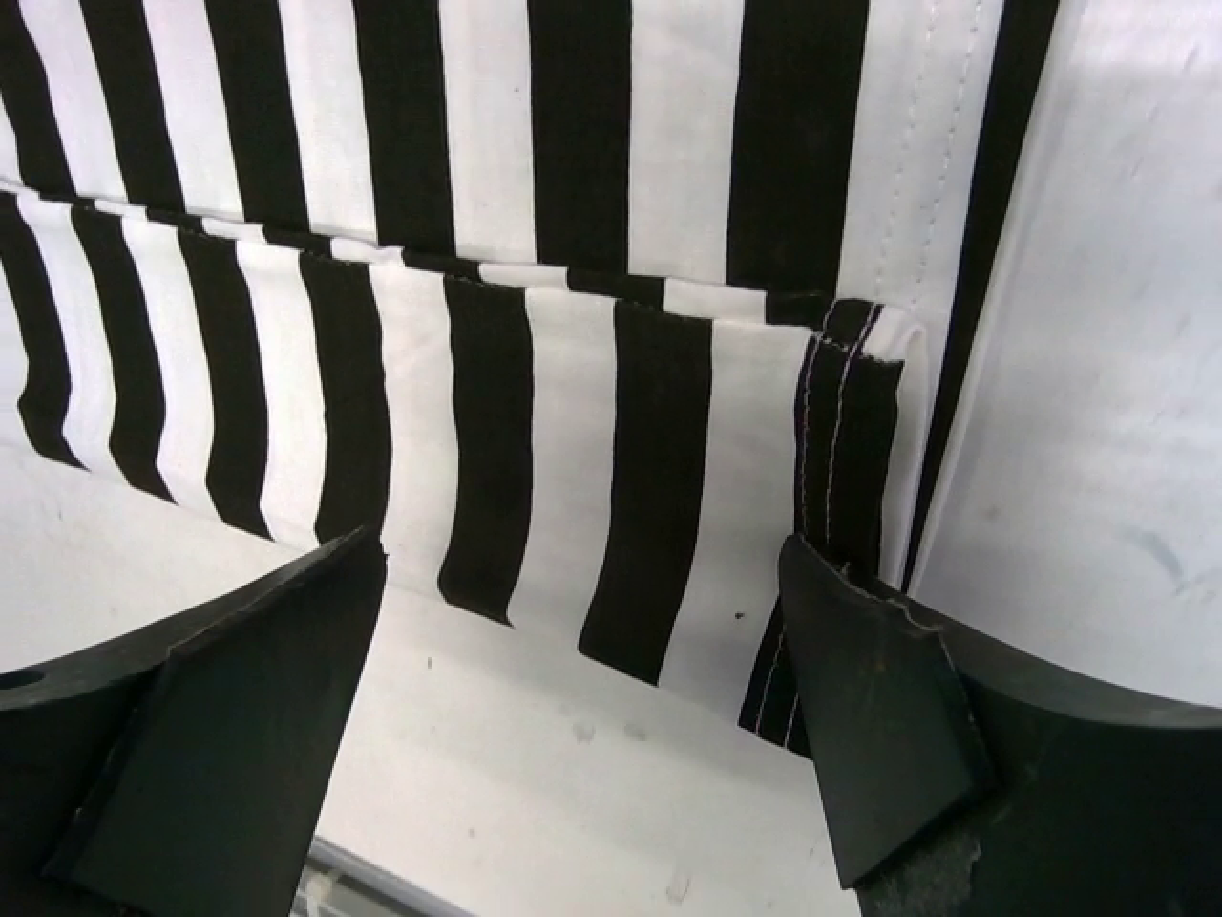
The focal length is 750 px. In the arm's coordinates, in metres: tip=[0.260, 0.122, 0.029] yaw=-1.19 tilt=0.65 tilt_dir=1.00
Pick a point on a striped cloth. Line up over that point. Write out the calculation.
Striped cloth: at (455, 276)
Going straight down, the gripper lands at: (614, 519)
Gap right in the image ≈ -0.037 m
Gap up in the image ≈ 0.050 m
Image right, in the arm's axes = (cos(yaw), sin(yaw)) = (cos(-1.19), sin(-1.19)) = (0.372, -0.928)
Image up, in the arm's axes = (-sin(yaw), cos(yaw)) = (0.928, 0.372)
Move = gap right · image right + gap up · image up = -0.037 · (0.372, -0.928) + 0.050 · (0.928, 0.372) = (0.033, 0.053) m
New position = tip + move = (0.260, 0.122) + (0.033, 0.053) = (0.293, 0.175) m
Length of the move = √(0.033² + 0.053²) = 0.062 m
Lined up already (within 0.02 m)? 0.062 ≥ 0.02, so no
